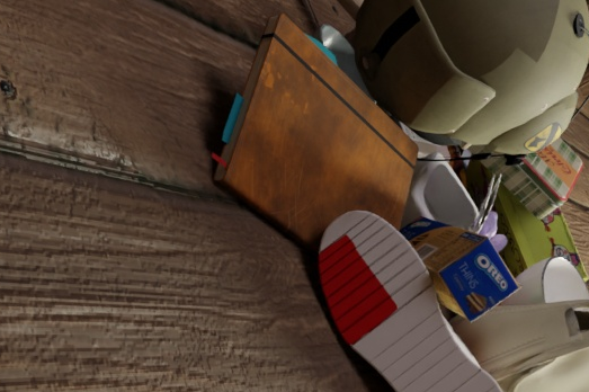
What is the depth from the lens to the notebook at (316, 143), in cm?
91.4
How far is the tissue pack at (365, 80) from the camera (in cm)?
123.3
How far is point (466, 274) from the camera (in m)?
0.93
